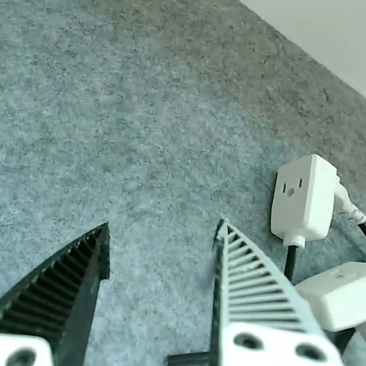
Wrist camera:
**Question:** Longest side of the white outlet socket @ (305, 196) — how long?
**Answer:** approx. 58 mm

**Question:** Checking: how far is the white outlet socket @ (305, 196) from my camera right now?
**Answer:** approx. 208 mm

